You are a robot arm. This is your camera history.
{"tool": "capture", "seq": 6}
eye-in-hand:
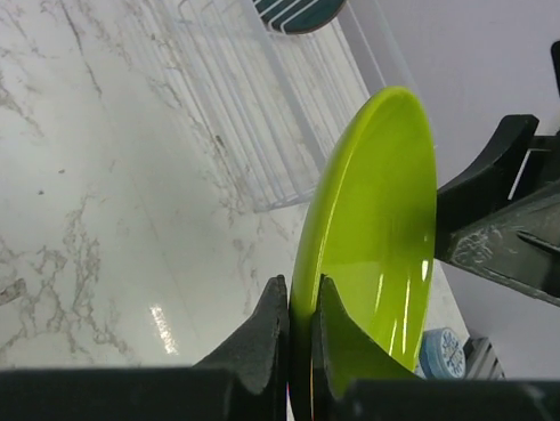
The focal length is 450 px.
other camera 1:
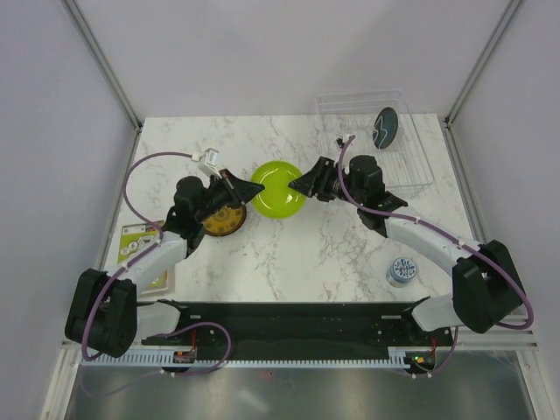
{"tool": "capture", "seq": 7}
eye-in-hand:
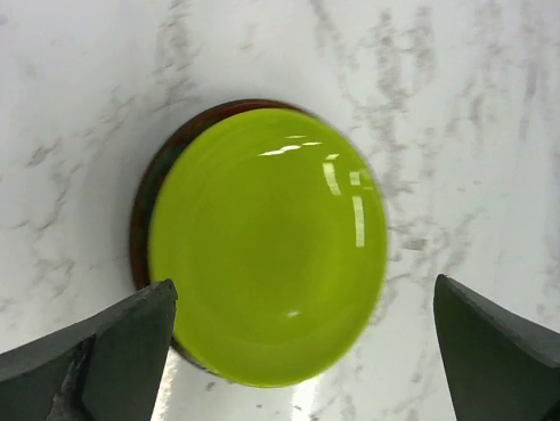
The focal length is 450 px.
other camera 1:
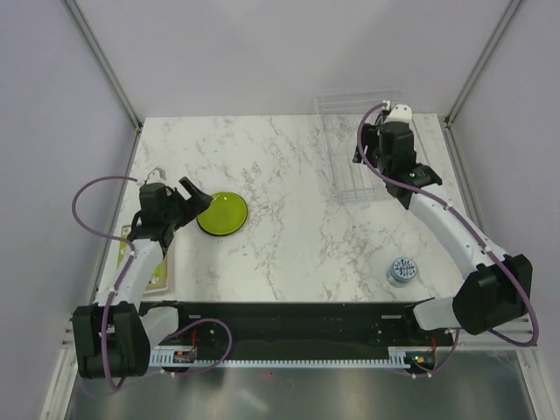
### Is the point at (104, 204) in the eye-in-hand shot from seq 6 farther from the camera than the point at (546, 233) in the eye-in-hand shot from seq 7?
Nope.

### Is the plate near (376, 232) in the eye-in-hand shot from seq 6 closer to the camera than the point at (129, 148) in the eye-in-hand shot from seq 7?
Yep.

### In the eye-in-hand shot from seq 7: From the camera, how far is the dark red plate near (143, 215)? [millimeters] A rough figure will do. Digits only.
228

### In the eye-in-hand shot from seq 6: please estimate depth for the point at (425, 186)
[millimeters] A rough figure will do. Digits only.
214

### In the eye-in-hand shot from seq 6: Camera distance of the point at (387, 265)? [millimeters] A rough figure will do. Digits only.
216

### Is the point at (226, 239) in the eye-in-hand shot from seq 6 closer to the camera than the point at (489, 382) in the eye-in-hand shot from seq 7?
Nope.

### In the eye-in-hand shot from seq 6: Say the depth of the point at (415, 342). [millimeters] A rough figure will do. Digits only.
223

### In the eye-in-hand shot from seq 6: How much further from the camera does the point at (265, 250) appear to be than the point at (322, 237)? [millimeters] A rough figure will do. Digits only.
322

